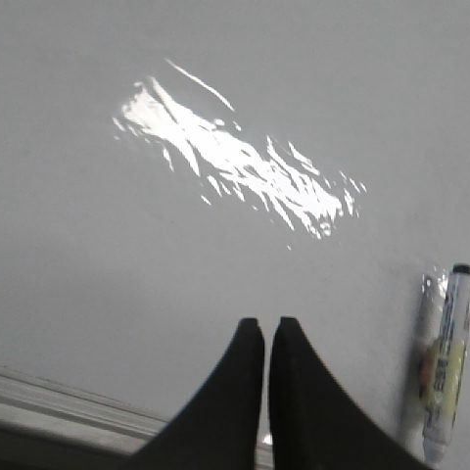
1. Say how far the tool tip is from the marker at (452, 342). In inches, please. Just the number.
8
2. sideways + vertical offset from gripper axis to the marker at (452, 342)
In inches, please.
4 right, then 4 down
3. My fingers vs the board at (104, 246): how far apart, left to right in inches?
3 left
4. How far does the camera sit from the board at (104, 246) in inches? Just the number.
8
